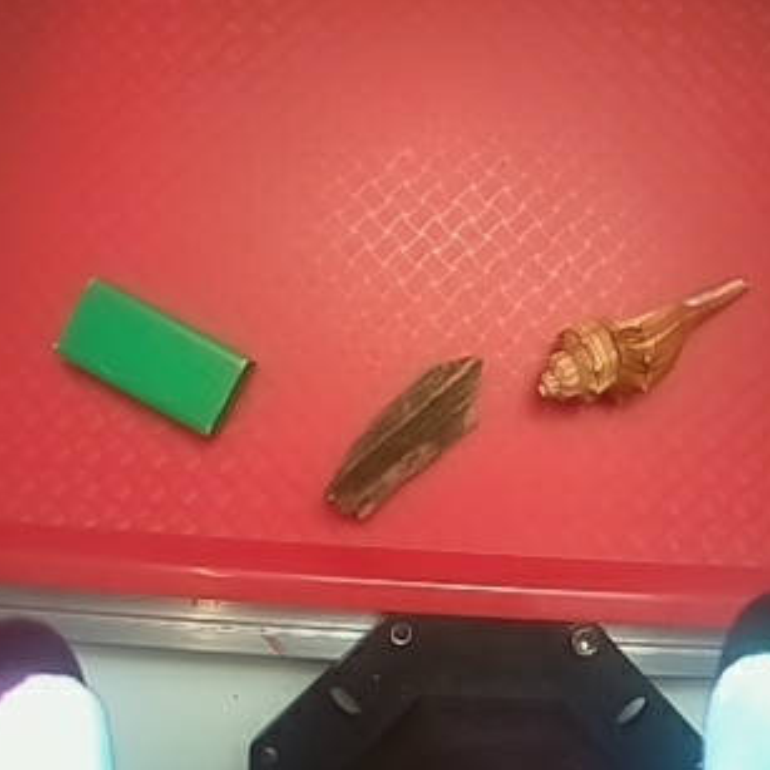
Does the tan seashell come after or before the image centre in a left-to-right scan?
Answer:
After
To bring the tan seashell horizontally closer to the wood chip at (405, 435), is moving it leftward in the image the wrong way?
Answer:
No
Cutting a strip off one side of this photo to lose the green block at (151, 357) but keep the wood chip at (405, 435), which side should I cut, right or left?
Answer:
Left
